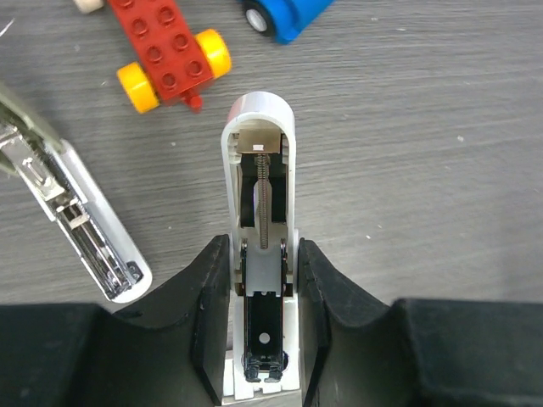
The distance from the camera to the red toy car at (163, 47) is 0.199 meters.
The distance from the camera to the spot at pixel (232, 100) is 0.237 meters.
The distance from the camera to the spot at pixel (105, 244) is 0.205 meters.
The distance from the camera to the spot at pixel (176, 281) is 0.099 meters.
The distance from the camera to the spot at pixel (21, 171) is 0.176 meters.
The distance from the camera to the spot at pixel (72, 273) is 0.221 meters.
